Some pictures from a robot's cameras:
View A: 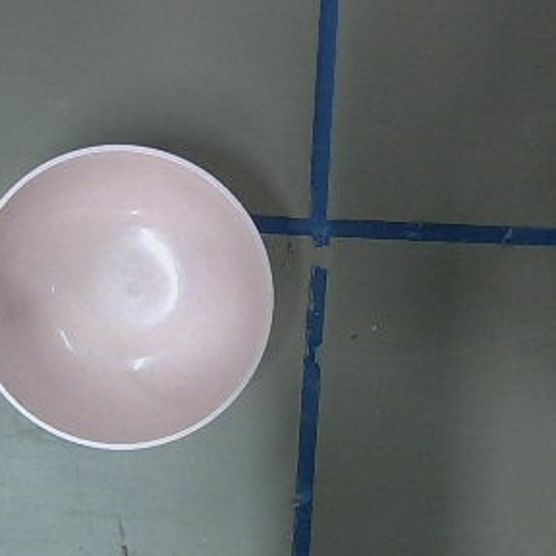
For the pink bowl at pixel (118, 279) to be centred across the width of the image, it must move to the right.
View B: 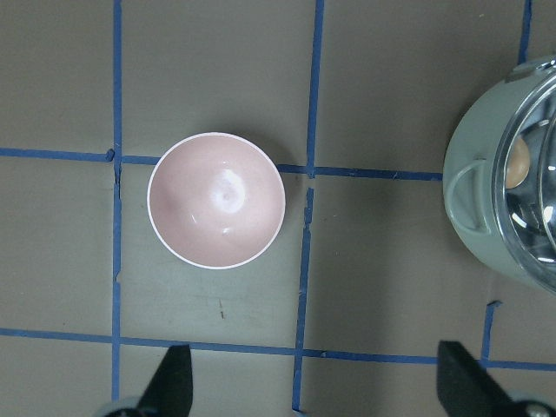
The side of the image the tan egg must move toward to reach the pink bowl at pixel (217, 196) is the left.
